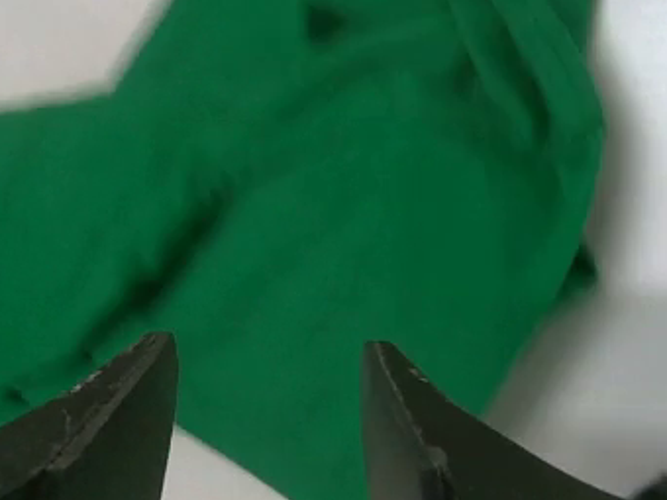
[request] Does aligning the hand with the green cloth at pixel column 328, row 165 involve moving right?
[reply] yes
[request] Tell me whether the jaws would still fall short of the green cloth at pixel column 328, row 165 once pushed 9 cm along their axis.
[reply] yes
